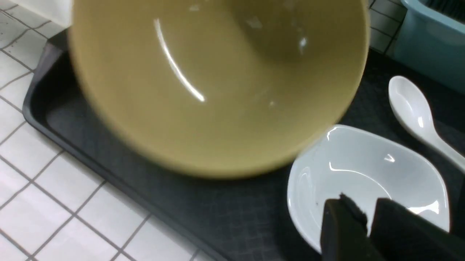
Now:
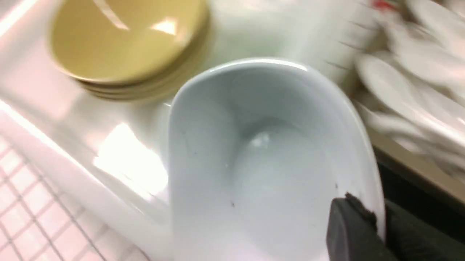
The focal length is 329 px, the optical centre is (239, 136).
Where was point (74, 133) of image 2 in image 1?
out of view
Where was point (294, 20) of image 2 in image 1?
out of view
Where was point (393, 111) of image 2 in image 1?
out of view
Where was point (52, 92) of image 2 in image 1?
out of view
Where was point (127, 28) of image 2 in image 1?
out of view
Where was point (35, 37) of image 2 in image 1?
out of view
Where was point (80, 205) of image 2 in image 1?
out of view
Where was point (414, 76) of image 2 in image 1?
out of view
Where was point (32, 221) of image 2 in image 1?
out of view
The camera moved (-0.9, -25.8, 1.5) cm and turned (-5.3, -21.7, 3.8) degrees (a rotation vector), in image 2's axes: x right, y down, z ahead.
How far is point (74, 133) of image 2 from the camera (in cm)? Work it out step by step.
In image 1: out of view, so can't triangulate
Estimated depth ≈ 50.8 cm
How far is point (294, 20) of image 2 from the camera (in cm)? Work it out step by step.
In image 1: out of view, so can't triangulate
Estimated depth ≈ 50.0 cm
